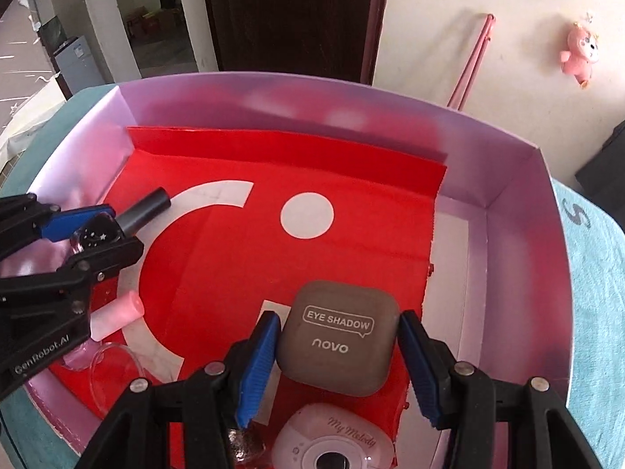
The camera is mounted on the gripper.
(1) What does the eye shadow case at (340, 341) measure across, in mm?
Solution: roughly 47 millimetres
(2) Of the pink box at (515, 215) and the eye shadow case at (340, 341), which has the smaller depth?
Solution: Should be the eye shadow case.
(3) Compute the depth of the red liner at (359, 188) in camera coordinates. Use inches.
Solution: About 6.6 inches.
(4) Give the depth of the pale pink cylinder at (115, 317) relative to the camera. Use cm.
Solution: Depth: 11.4 centimetres.
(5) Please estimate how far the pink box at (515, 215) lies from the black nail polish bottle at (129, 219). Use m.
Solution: Best guess: 0.236 metres.
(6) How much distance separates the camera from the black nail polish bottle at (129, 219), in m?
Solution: Maybe 0.135 metres.
